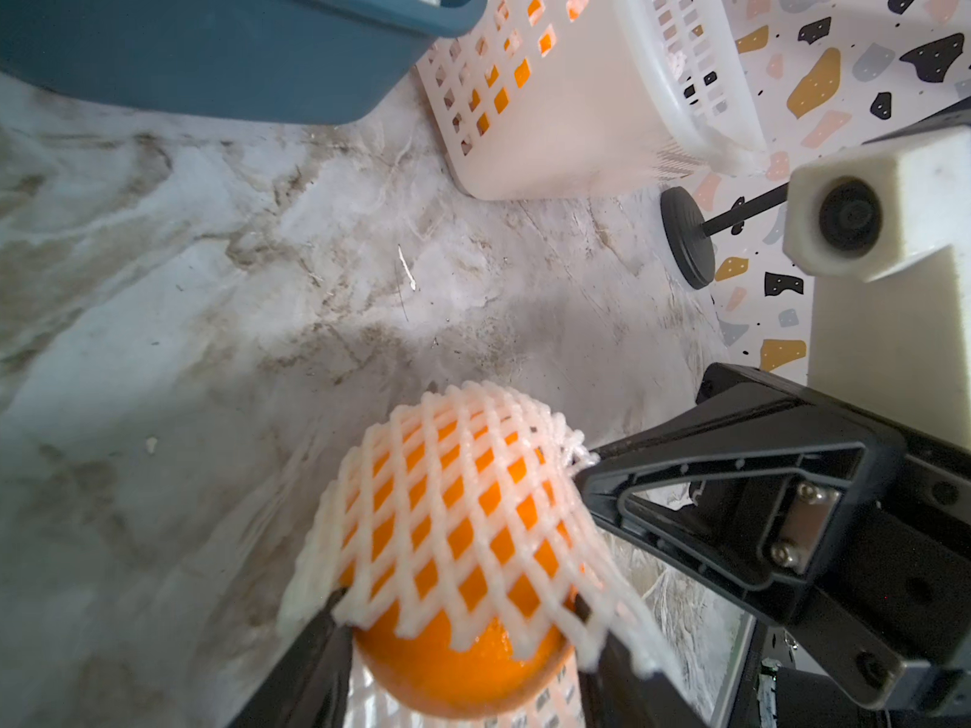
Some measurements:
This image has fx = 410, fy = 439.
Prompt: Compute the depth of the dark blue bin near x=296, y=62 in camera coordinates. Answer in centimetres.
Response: 11.1

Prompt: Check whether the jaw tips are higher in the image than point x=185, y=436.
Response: no

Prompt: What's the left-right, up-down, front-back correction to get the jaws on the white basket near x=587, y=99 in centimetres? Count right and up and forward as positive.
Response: 4.2, 10.4, 9.8

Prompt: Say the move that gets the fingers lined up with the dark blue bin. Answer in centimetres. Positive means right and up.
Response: -4.5, 11.0

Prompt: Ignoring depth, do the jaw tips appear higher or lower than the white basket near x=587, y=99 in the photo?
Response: lower

